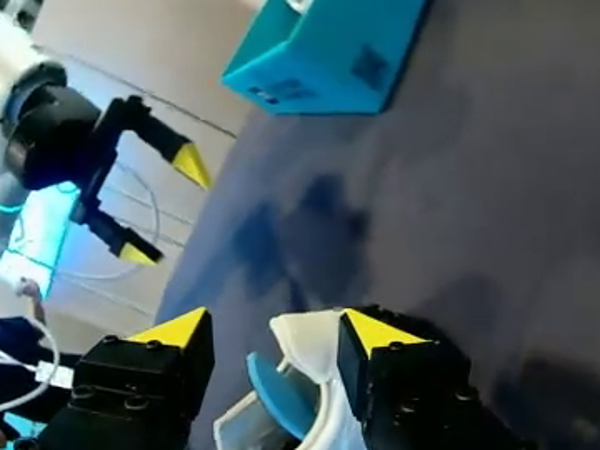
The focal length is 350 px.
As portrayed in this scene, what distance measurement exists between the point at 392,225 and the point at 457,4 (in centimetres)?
28.0

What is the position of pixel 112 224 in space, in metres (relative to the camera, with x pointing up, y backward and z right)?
(-0.003, -0.295, -0.174)

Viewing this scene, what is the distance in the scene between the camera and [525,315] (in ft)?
0.606

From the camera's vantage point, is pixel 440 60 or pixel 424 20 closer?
pixel 440 60

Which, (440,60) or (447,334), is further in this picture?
(440,60)

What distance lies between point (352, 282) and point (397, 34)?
297mm

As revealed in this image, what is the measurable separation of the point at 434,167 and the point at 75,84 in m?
1.971

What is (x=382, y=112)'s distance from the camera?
0.394 metres

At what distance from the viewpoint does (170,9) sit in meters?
1.366

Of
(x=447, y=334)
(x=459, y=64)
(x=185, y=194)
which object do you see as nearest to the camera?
(x=447, y=334)

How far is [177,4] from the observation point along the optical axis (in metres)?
1.355

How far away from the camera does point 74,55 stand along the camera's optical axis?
142.3 centimetres

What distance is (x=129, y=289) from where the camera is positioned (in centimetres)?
184.6

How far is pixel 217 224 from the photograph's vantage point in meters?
0.765

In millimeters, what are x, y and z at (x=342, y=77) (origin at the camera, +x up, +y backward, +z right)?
(162, -362, 49)

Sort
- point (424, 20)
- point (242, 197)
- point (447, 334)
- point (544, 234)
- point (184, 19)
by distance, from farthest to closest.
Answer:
point (184, 19), point (242, 197), point (424, 20), point (447, 334), point (544, 234)

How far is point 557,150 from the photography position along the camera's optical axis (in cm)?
19.5

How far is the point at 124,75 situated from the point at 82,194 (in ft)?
5.459

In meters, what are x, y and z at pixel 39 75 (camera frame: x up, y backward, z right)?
(0.132, -0.236, -0.241)

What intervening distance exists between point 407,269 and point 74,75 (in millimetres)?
1982

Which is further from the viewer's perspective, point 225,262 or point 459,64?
point 225,262

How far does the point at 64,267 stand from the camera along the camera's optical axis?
5.329 feet

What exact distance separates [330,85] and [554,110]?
254mm
